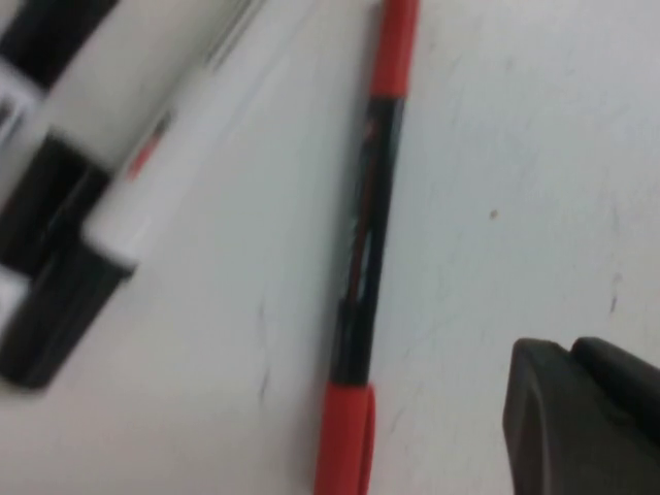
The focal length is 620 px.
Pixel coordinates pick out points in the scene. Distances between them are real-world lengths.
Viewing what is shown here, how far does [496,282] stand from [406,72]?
0.193ft

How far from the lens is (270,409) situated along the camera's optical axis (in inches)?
6.04

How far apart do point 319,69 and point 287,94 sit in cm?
1.1

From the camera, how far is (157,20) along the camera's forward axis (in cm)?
14.1

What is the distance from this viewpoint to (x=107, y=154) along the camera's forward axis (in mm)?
146

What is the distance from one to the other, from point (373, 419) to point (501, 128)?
8.2cm

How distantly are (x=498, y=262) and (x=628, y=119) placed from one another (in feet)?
0.169

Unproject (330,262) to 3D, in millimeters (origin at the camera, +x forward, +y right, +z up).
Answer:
(156, 2, -2)

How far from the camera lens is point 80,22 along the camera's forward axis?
0.459ft

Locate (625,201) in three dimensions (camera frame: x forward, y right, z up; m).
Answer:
(0.169, 0.081, 0.014)

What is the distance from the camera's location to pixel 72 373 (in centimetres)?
14.7

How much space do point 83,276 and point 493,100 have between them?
10.7 centimetres

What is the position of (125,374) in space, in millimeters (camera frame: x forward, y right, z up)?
(149, -47, -28)

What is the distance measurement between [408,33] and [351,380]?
85 mm

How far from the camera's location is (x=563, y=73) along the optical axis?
163 millimetres

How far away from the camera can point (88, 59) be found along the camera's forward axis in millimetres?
143

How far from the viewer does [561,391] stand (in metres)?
0.092

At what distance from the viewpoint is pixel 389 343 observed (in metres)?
0.162
